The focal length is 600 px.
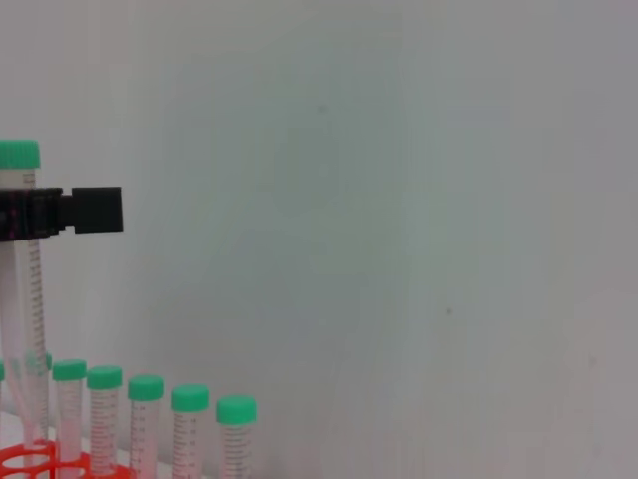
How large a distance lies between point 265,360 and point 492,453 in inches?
7.15

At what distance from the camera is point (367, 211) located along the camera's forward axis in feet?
1.44

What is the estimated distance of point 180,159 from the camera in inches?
20.81

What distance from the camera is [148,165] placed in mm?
547

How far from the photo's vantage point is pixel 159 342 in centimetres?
53.0

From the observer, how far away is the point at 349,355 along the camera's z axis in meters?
0.44

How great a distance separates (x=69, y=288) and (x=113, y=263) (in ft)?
0.21

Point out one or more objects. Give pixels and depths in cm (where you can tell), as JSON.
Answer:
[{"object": "held tube", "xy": [23, 290]}, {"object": "rack", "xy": [31, 461], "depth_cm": 37.4}]

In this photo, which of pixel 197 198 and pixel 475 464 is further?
pixel 197 198

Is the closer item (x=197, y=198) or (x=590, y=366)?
(x=590, y=366)

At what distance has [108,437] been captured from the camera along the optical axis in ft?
1.19

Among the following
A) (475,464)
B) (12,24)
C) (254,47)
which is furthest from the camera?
(12,24)

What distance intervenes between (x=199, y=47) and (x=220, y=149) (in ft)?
0.30

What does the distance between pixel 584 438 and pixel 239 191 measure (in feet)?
1.00

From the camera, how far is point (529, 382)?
1.238 feet

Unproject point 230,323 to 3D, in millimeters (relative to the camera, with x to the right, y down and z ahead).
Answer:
(-78, 68, 494)

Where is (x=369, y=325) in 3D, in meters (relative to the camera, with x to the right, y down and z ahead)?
(0.031, 0.061, 0.433)

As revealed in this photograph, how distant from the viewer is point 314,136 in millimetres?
464
